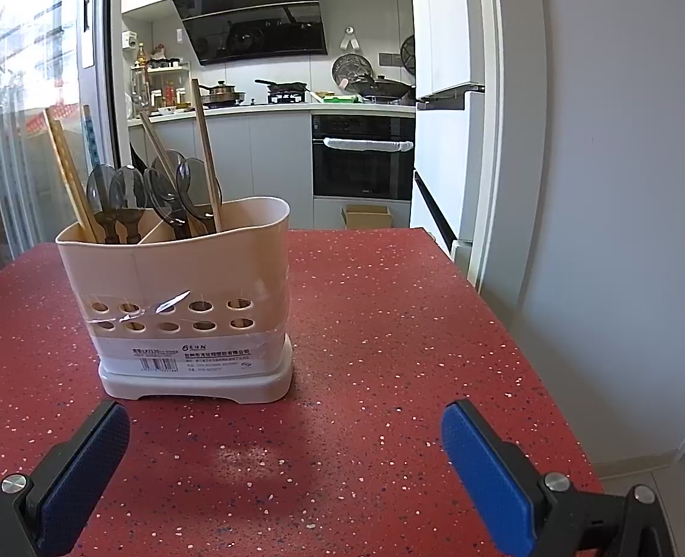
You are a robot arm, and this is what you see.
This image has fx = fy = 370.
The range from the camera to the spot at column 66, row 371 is 26 centimetres.
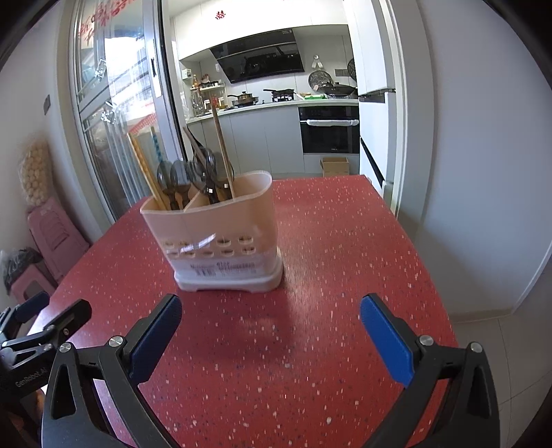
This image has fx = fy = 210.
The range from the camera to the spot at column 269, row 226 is 23 centimetres.
